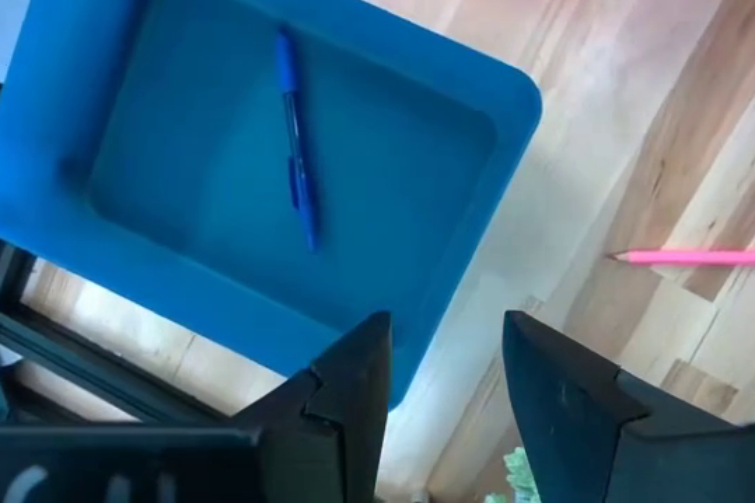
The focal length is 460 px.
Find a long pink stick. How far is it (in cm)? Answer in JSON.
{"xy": [667, 257], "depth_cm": 27.5}
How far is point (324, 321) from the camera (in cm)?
29.9
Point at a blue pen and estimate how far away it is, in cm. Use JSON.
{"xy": [300, 178], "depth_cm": 28.0}
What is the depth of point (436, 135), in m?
0.28
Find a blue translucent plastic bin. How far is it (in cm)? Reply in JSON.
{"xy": [132, 181], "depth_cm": 29.8}
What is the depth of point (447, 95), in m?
0.28
